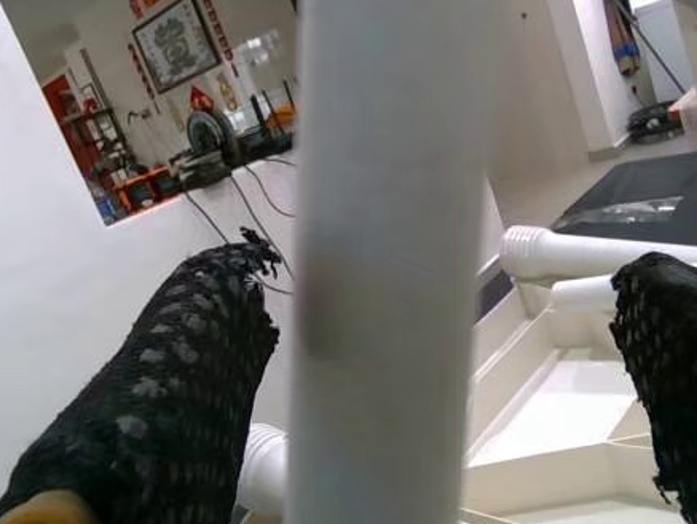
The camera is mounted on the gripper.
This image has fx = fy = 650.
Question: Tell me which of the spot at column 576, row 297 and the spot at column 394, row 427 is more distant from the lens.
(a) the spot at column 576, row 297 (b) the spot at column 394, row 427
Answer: (a)

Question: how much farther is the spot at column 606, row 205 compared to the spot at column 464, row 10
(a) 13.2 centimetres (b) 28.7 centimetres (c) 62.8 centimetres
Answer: (c)

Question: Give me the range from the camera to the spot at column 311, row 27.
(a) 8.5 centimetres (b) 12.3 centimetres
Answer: (a)

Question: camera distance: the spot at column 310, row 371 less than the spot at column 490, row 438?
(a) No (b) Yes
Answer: (b)

